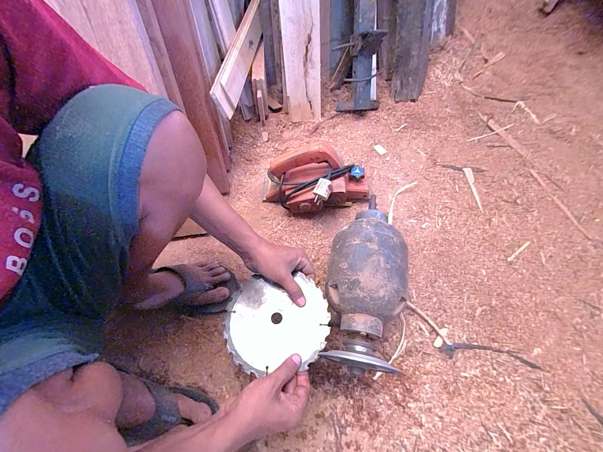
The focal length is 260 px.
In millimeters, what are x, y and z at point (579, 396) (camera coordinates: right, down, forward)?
(498, 305, 466)

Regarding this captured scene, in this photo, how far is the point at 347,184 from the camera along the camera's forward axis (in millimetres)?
673

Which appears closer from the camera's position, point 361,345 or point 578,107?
point 361,345

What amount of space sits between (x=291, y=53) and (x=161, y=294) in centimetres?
72.7

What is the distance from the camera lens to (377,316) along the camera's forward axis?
402mm

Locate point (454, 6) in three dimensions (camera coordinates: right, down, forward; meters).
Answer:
(0.672, -0.965, 1.144)

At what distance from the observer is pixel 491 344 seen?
51.8 cm

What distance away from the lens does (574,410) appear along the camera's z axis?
0.45 metres

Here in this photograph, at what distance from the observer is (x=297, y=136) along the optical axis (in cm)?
85.6

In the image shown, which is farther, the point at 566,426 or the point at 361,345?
the point at 566,426

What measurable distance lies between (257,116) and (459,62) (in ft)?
2.95

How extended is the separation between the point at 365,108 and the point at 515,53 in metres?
0.84

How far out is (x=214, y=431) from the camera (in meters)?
0.31

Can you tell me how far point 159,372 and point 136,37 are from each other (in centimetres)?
63.9

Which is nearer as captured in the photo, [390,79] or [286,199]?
[286,199]

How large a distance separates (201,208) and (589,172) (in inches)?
43.27

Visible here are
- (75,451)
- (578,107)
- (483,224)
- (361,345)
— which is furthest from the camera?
(578,107)

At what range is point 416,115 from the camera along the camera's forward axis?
89.2cm

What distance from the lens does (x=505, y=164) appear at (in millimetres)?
791

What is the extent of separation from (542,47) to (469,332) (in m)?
1.40

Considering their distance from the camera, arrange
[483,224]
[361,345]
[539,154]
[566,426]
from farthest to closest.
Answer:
[539,154]
[483,224]
[566,426]
[361,345]

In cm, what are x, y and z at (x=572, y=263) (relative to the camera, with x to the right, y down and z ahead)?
(64.1, 8.9, 61.6)

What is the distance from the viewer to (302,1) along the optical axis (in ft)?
2.32
